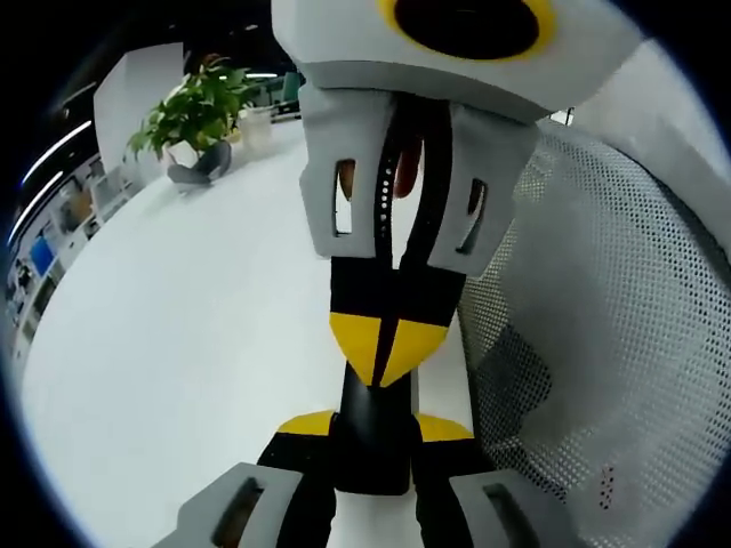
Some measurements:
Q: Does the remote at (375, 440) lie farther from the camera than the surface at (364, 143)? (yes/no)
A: Yes
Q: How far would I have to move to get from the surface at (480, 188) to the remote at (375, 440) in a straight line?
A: 12.0 cm
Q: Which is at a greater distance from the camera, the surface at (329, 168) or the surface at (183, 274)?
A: The surface at (183, 274)
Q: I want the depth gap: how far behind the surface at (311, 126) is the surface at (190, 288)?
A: 13.1 cm
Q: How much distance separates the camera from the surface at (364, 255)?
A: 8.7 cm
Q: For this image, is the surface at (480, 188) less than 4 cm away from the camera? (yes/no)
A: No
